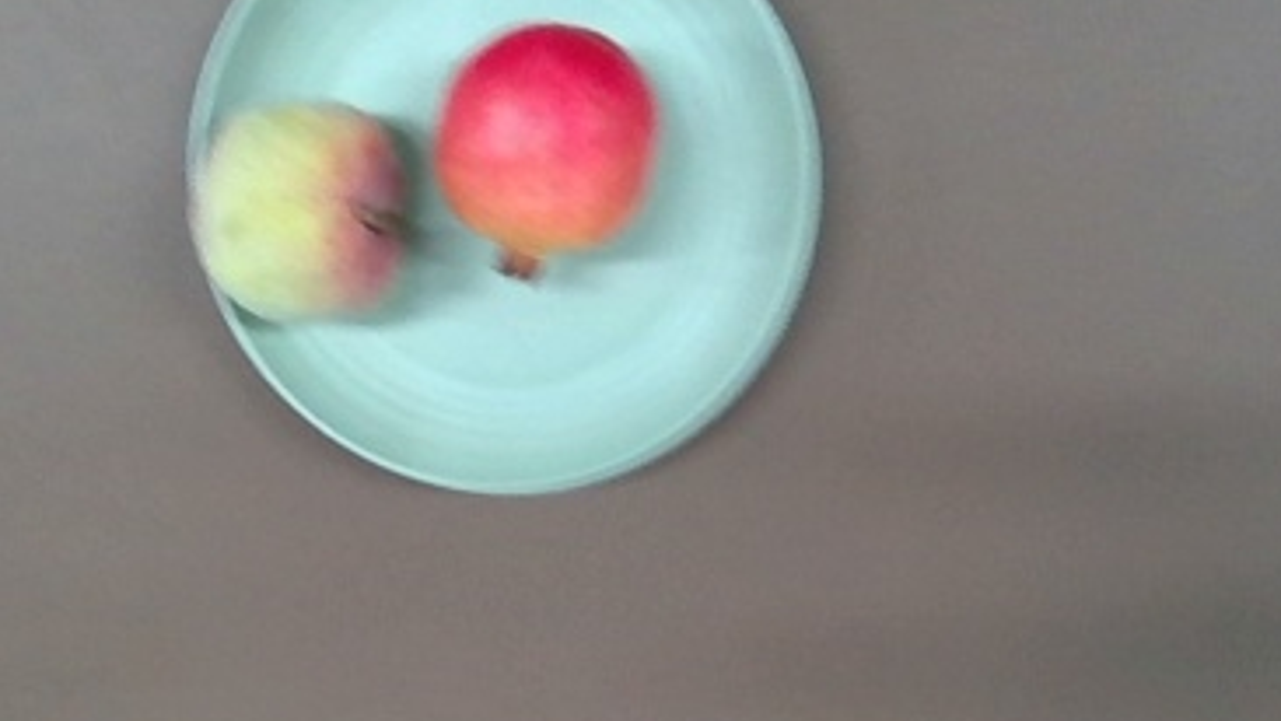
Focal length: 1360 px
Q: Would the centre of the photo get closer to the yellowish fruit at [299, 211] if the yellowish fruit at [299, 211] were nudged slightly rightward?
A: yes
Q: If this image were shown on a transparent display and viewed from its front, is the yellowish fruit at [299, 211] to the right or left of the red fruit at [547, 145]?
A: left
